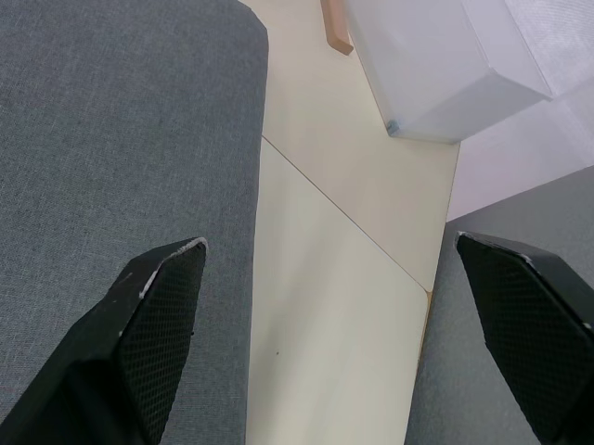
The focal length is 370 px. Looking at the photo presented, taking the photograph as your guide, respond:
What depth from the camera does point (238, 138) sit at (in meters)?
0.220

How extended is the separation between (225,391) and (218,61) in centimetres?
19.3

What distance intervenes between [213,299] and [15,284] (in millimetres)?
79

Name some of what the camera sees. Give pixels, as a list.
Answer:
- translucent box (445, 64)

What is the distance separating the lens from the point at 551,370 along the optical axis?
0.066m

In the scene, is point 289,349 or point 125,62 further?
point 289,349

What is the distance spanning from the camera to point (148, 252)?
0.083 meters

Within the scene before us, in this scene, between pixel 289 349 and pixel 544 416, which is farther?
pixel 289 349

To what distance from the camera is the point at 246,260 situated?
0.197 meters

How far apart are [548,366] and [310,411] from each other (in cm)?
21.0

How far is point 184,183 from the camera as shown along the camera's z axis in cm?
18.6

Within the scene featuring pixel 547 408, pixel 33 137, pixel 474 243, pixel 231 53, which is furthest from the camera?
pixel 231 53

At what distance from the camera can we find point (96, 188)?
0.158m

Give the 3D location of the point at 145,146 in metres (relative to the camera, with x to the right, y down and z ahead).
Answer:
(-0.075, -0.036, 0.179)

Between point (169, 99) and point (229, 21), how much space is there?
0.096 m

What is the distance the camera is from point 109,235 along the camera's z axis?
0.508 ft

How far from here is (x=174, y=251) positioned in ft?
0.272

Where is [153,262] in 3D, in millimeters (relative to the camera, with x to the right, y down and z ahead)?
(-30, 9, 75)
